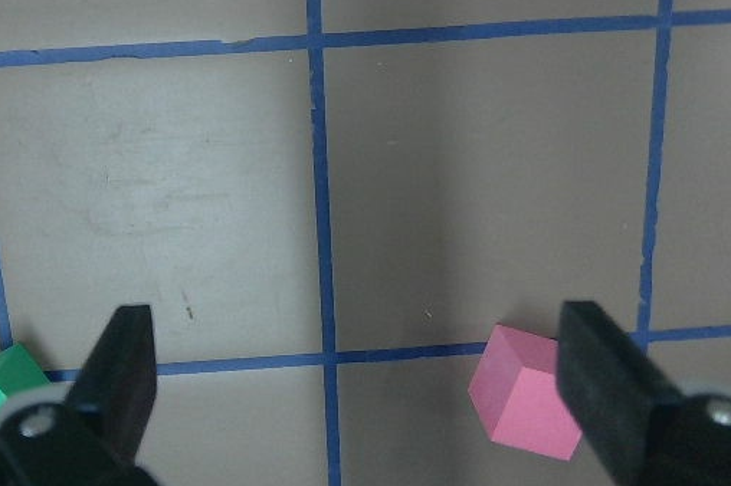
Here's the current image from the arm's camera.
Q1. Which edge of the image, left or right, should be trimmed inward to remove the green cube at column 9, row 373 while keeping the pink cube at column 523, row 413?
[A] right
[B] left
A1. B

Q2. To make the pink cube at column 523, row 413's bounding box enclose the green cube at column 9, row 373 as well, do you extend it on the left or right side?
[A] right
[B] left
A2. B

